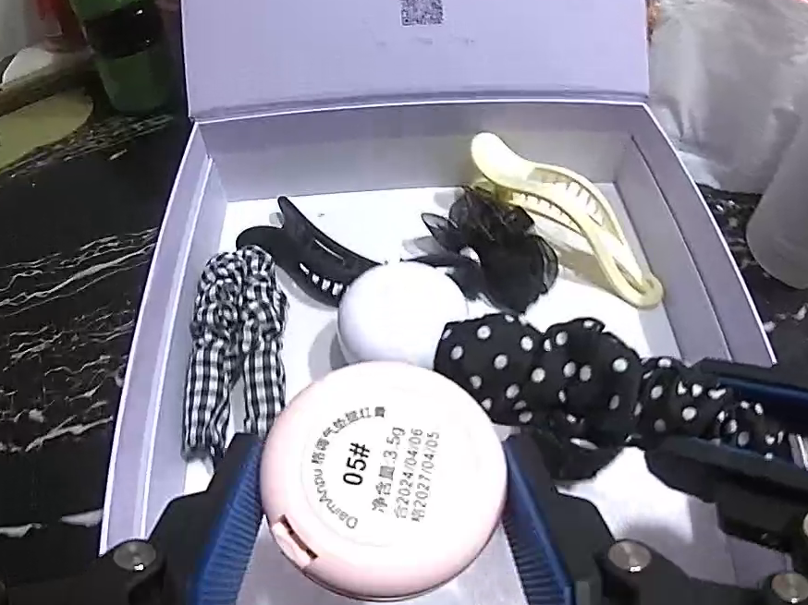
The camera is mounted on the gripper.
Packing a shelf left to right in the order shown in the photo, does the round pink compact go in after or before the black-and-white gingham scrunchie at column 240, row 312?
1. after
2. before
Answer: 1
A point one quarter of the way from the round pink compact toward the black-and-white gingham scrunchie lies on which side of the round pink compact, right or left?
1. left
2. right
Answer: 1
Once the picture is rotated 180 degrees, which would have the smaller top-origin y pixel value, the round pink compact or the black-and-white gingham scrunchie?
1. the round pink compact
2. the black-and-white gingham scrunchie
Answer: 1
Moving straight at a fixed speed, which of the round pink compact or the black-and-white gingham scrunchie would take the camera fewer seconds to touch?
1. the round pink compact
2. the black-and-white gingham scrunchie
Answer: 1
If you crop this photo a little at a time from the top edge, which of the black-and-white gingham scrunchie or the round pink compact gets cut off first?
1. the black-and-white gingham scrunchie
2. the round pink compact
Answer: 1
